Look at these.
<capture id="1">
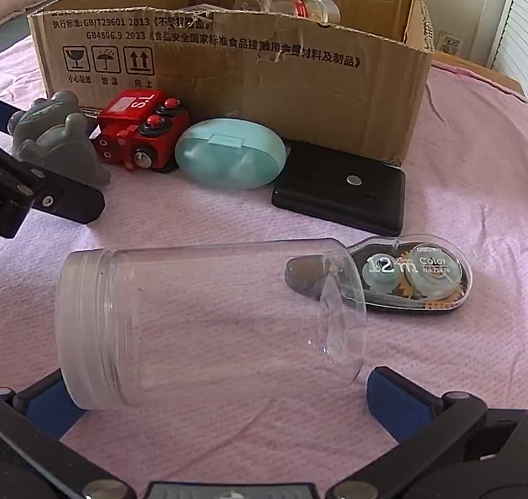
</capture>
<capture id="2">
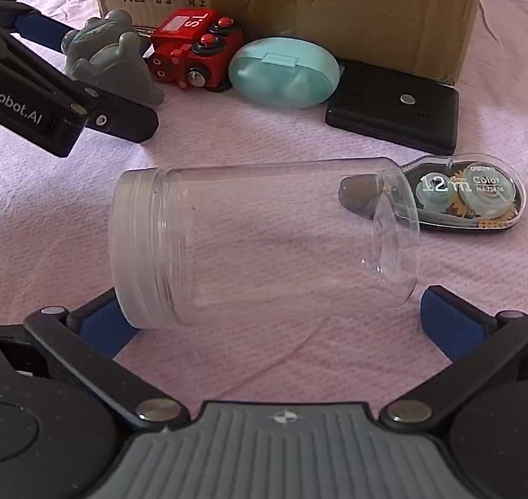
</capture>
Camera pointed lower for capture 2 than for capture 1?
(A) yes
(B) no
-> A
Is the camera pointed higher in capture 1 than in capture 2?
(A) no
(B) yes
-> B
